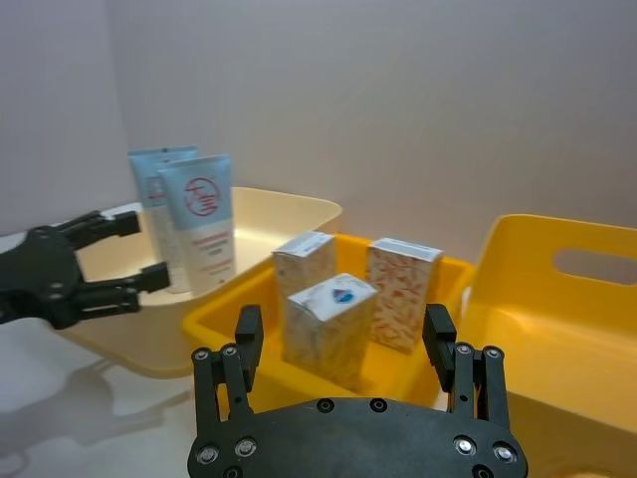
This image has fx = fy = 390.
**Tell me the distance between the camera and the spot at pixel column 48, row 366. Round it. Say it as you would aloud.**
thirty-six centimetres

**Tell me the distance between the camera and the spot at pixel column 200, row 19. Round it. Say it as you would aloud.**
sixty-three centimetres

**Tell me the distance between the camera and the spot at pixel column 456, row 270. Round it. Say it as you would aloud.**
forty-one centimetres

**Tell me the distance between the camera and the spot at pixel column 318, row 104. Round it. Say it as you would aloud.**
fifty-six centimetres

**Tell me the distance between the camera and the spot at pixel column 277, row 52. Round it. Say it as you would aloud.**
fifty-seven centimetres

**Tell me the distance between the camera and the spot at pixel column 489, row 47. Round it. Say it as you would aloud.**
forty-two centimetres

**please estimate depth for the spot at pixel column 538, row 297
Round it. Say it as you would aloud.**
forty-three centimetres

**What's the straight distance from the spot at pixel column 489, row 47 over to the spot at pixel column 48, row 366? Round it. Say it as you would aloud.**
fifty-five centimetres

